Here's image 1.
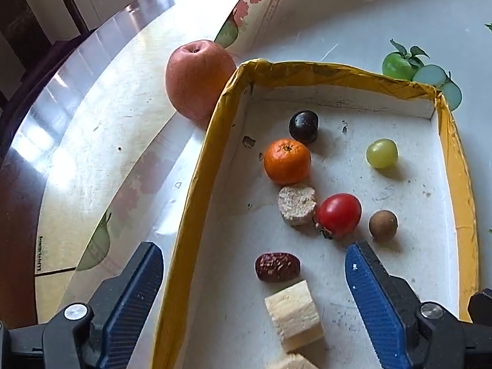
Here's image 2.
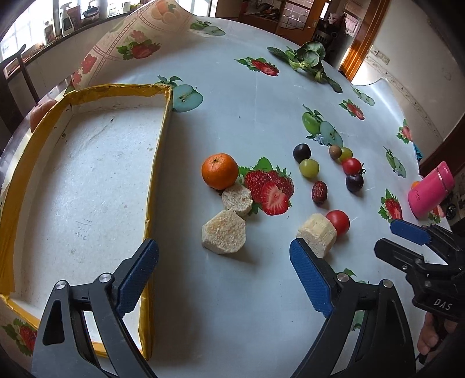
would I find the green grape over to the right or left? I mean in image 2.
Right.
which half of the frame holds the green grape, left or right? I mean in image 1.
Right.
